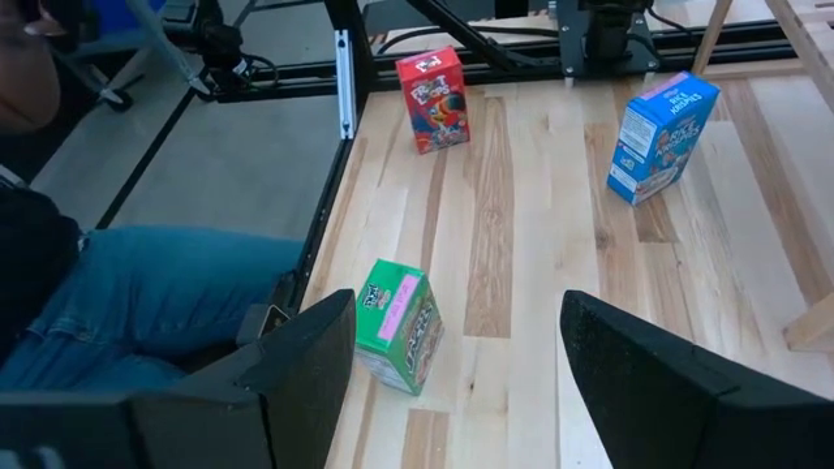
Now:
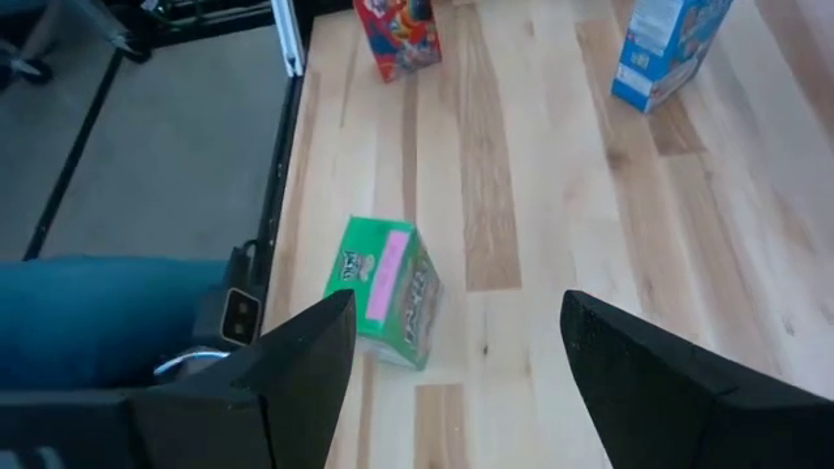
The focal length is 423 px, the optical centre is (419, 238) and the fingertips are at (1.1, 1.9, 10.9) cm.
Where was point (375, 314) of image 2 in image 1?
[385, 335]
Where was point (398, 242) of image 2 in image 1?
[410, 283]
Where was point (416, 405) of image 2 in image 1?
[408, 425]
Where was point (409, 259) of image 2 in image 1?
[417, 298]
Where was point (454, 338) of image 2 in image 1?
[447, 373]
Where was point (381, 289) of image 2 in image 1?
[392, 317]
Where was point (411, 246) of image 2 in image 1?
[420, 288]
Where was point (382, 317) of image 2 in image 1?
[390, 338]
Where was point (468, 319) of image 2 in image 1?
[461, 359]
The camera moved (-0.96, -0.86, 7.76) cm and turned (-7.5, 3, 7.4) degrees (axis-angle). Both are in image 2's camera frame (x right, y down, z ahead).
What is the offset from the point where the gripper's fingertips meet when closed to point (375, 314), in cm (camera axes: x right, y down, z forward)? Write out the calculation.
Match in image 1: (385, 335)
Lens distortion: small
Without the rotation = (385, 335) rotated by (7.5, -3, -7.4) degrees = (373, 283)
Parallax in y = 283 - 314 = -31 px
Pixels from centre = 283 - 238 = 45 px
Depth = (focal length * move down - pixels from centre * move ahead) / parallax = (423 * (-0.86) - 45 * 7.76) / (-31) = (-363.78 - 349.2) / (-31) = -712.98 / (-31) = 23.0 cm
Right of the camera = (x - centre x) * depth / focal length = (375 - 419) * 23.0 / 423 = -2.4 cm
Down from the camera = (y - centre y) * depth / focal length = (314 - 238) * 23.0 / 423 = 4.1 cm
From the fingertips = (right, down, depth) - fingertips = (-2.4, 4.1, 23.0) - (1.1, 1.9, 10.9) = (-3.5, 2.2, 12.1) cm
Between the fingers? no
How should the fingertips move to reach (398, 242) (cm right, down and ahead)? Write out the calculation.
Match in image 1: (410, 283)
Lens distortion: small
Without the rotation = (410, 283) rotated by (7.5, -3, -7.4) degrees = (390, 230)
Parallax in y = 230 - 242 = -12 px
Pixels from centre = 230 - 238 = -8 px
Depth = (focal length * move down - pixels from centre * move ahead) / parallax = (423 * (-0.86) - (-8) * 7.76) / (-12) = (-363.78 - (-62.08)) / (-12) = -301.7 / (-12) = 25.1 cm
Right of the camera = (x - centre x) * depth / focal length = (398 - 419) * 25.1 / 423 = -1.2 cm
Down from the camera = (y - centre y) * depth / focal length = (242 - 238) * 25.1 / 423 = 0.2 cm
From the fingertips = (right, down, depth) - fingertips = (-1.2, 0.2, 25.1) - (1.1, 1.9, 10.9) = (-2.3, -1.7, 14.2) cm
Between the fingers? no
